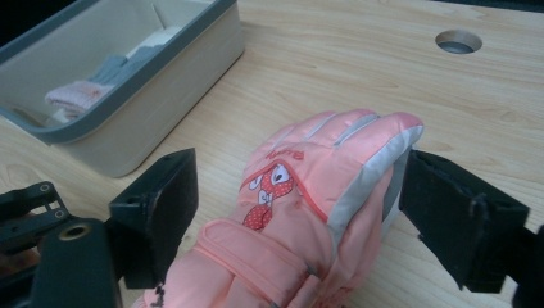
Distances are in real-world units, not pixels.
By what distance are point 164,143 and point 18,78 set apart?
189mm

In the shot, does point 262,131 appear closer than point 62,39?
Yes

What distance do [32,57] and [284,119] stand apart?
0.999 feet

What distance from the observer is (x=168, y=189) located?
7.6 cm

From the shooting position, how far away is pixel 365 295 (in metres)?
0.20

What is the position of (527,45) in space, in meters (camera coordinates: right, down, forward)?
(0.292, -0.123, 0.316)

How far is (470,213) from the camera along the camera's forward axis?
67mm

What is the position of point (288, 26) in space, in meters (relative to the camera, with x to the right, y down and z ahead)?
(0.024, -0.187, 0.408)

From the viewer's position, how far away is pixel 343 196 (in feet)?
0.49

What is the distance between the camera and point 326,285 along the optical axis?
0.463ft

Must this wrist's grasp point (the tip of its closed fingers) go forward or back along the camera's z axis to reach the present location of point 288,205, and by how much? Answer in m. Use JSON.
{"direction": "forward", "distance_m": 0.041}

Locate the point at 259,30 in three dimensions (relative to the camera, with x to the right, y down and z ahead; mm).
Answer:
(-17, -183, 412)

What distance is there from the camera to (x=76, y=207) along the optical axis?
275mm

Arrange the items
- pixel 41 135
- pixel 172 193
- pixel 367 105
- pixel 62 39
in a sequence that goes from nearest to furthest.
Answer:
pixel 172 193, pixel 41 135, pixel 367 105, pixel 62 39

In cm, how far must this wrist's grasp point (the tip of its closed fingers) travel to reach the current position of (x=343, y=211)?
5.4

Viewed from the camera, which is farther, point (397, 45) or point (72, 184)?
point (397, 45)

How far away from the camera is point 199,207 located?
0.26 meters

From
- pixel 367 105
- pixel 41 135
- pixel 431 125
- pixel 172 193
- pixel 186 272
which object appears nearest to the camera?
pixel 172 193

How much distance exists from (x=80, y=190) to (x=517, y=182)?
405 mm

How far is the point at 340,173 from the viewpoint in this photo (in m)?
0.16

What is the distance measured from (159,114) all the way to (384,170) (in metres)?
0.23

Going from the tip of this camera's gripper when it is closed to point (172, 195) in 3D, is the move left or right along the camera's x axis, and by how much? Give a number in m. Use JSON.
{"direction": "left", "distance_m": 0.037}

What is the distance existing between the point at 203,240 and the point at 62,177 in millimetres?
245

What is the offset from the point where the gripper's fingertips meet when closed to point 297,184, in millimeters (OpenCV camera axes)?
(6, 11, 50)

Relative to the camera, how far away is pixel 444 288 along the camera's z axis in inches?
7.61

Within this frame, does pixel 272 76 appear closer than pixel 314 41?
Yes

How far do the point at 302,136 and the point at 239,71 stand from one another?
20.7 centimetres
